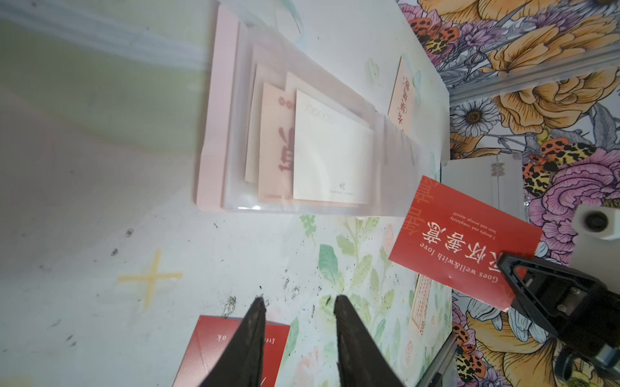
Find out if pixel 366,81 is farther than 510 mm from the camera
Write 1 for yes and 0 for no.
0
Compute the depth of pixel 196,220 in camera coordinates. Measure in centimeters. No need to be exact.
15 cm
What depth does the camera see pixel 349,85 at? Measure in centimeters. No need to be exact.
29 cm
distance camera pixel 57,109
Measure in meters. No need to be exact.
0.11 m
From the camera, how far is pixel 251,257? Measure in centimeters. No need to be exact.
18 cm
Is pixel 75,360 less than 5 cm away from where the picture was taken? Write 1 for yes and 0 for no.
0
